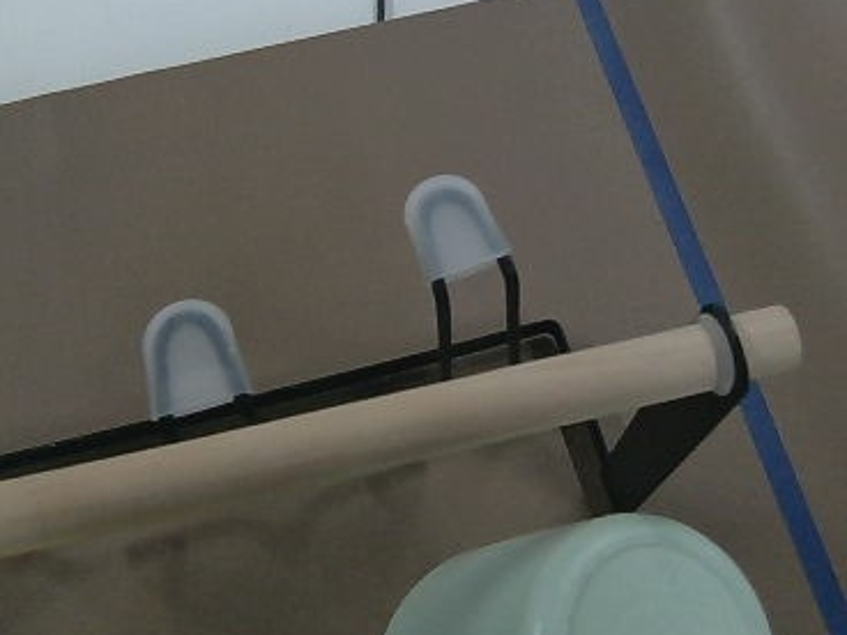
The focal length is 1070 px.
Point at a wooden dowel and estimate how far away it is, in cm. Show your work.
Position in the image: (180, 482)
Opposite edges: (220, 436), (234, 502)
Apparent size = √((234 − 220)² + (502 − 436)²) = 67 px
Real size ≈ 1.2 cm
Depth = focal length × real size / apparent size = 1070 × 1.2 / 67 = 19.2 cm
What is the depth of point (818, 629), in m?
0.357
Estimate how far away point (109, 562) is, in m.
0.360
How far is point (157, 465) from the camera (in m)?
0.198
